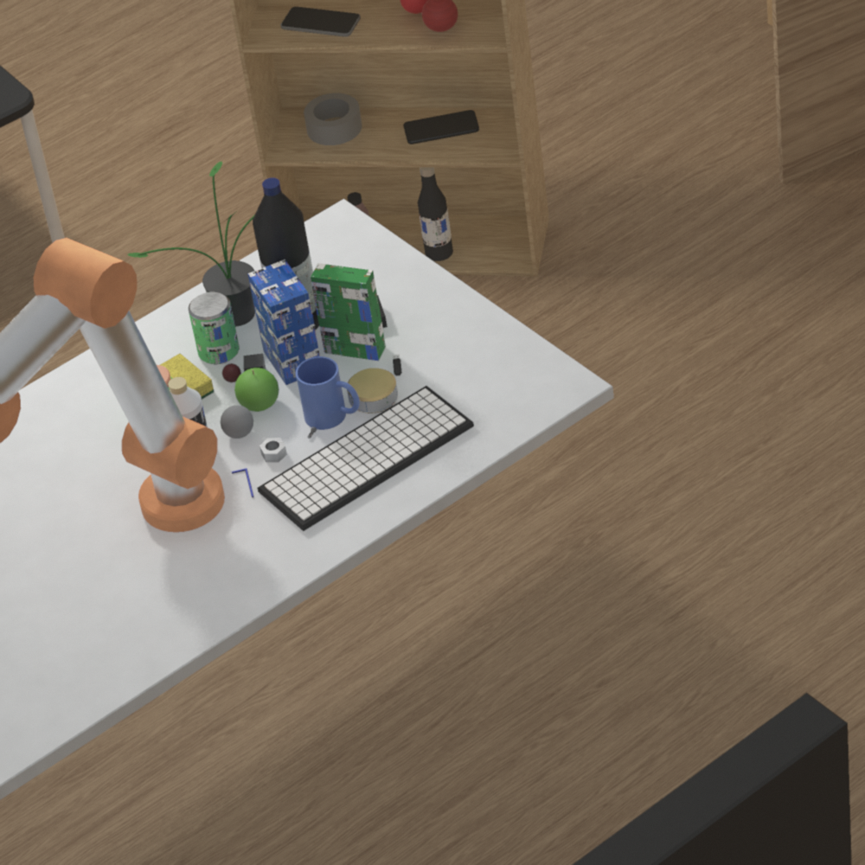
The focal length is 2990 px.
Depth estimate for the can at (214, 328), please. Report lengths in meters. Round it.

It's 5.2 m away.

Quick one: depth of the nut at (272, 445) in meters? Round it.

I'd estimate 5.0 m.

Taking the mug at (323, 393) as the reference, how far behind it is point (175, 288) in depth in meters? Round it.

1.3 m farther.

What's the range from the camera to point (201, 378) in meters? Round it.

Looks like 5.2 m.

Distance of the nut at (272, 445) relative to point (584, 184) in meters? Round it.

I get 1.6 m.

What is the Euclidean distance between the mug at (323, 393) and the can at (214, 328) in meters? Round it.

Roughly 0.3 m in a straight line.

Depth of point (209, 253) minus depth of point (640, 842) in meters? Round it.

Point (209, 253) is 2.6 m farther back.

